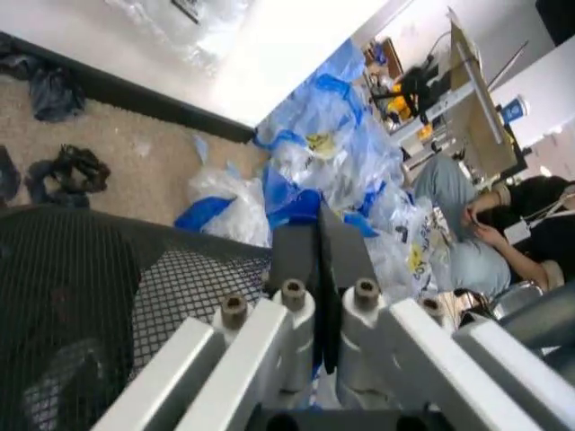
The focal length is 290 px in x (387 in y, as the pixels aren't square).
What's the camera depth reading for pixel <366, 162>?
Maybe 38.6 in.

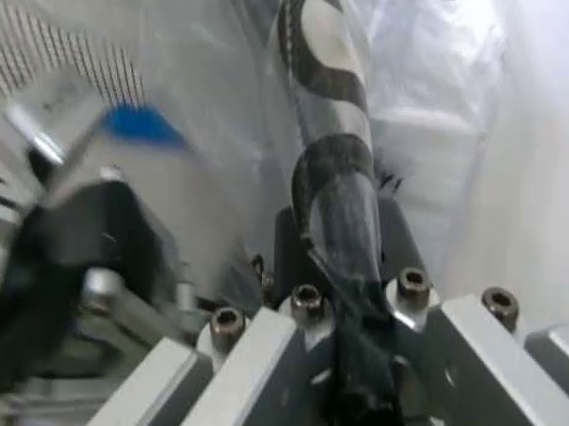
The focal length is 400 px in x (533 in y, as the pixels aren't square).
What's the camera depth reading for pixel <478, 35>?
Maybe 12.1 in.

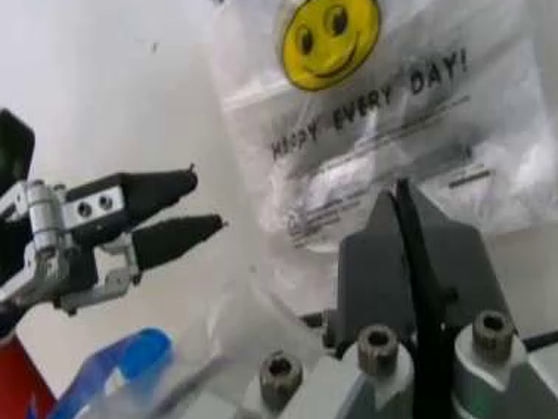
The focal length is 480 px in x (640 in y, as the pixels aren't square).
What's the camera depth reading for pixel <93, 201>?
Maybe 10.1 in.

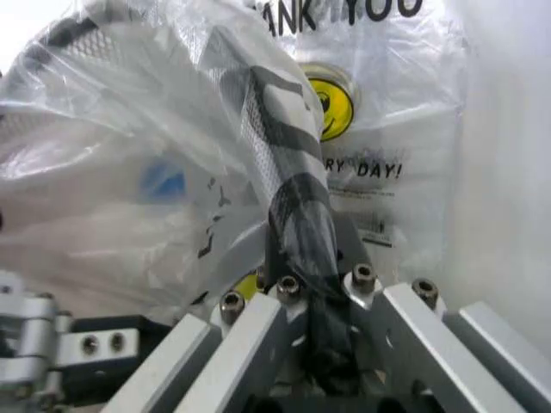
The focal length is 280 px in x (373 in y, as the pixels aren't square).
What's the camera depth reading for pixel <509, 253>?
Maybe 15.1 in.

